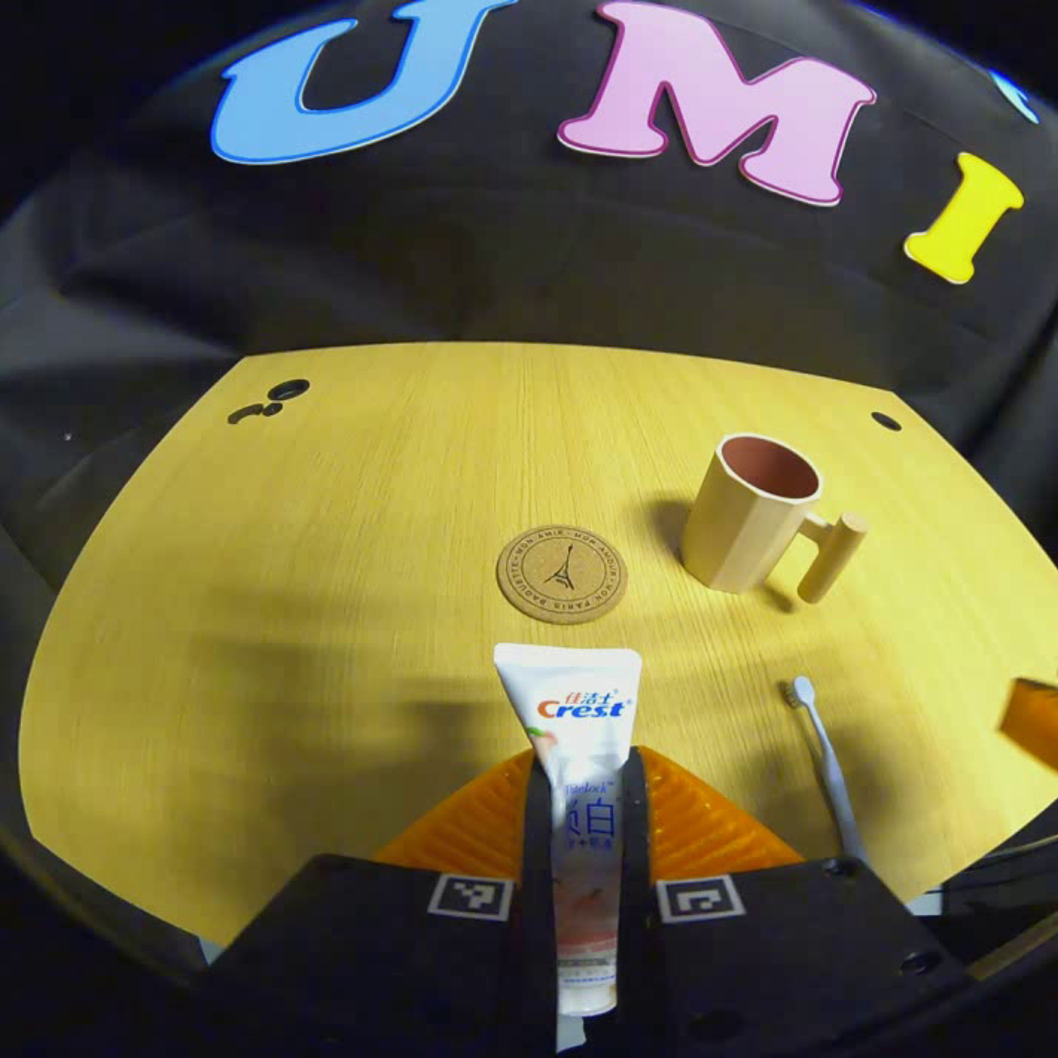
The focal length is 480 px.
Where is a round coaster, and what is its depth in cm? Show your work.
Position in the image: (557, 570)
Opposite edges: (497, 574), (625, 574)
Size in the image = 625 - 497 = 128 px
Physical size ~ 9.2 cm
Depth = focal length * physical size / size in the image = 480 * 9.2 / 128 = 34.5 cm
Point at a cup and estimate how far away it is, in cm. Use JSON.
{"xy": [722, 555], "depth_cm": 32.5}
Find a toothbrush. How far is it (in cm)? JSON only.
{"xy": [802, 697], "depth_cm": 27.9}
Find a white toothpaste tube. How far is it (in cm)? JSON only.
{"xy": [570, 686], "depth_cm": 11.6}
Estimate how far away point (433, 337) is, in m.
0.564
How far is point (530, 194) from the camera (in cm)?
38.7
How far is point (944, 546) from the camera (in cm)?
43.1
